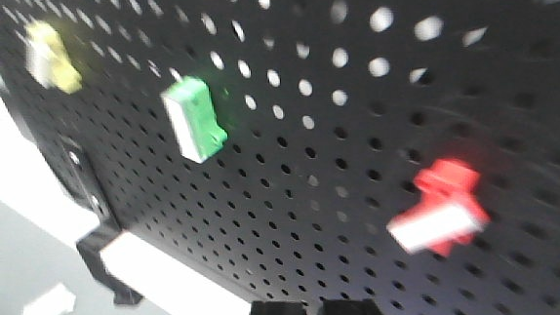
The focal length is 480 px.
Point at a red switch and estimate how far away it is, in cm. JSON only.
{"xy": [441, 212], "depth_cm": 18.8}
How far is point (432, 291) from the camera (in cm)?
23.9
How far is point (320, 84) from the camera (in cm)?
20.4
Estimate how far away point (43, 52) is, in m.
0.314
